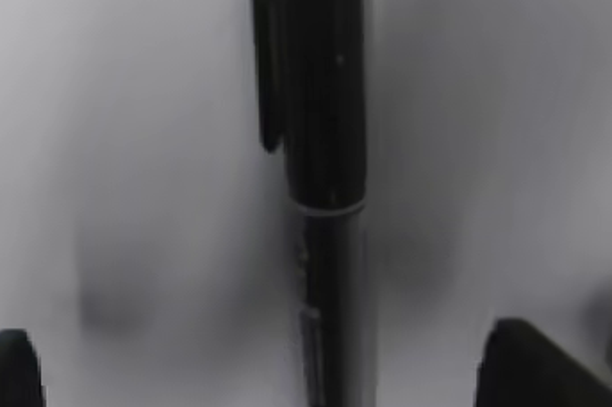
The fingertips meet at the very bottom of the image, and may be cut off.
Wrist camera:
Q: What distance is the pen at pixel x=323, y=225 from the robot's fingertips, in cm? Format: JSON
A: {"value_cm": 2.5}
